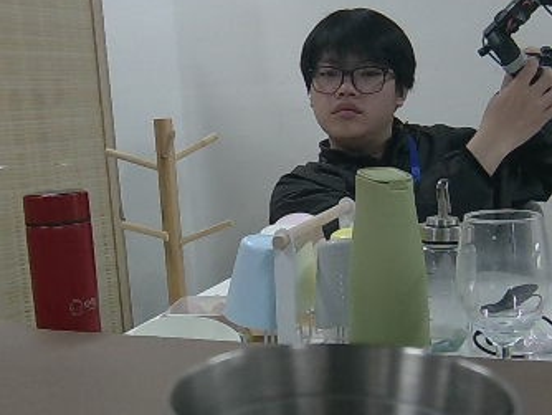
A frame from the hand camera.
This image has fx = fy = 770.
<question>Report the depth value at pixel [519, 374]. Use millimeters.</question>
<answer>526 millimeters</answer>
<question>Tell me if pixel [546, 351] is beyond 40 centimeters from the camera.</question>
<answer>yes</answer>
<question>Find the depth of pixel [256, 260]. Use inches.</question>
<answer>29.7 inches</answer>
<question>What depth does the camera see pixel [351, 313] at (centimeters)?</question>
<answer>65.6 centimeters</answer>
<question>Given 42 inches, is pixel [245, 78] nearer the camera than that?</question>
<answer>no</answer>
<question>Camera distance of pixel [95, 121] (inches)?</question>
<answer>73.9 inches</answer>
